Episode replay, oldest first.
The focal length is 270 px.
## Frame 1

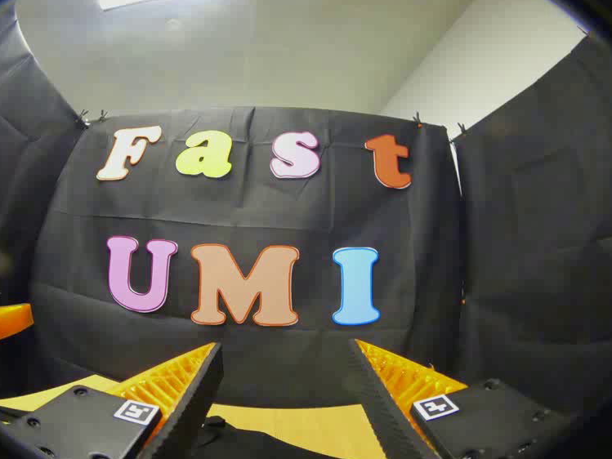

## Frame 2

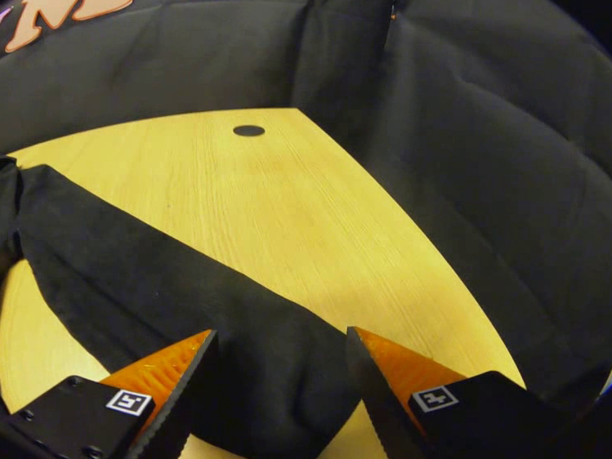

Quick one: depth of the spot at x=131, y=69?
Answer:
33.1 cm
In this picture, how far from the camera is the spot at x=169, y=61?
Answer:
35.6 cm
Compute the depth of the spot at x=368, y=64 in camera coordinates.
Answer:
50.4 cm
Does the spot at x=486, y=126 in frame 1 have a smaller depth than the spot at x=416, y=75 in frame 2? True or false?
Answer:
False
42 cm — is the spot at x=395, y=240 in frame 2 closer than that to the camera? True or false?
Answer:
True
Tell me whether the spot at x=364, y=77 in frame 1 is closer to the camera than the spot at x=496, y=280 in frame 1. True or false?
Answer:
False
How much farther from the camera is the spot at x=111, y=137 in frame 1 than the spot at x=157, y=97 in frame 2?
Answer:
47.9 cm
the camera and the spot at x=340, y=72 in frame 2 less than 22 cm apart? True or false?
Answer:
False
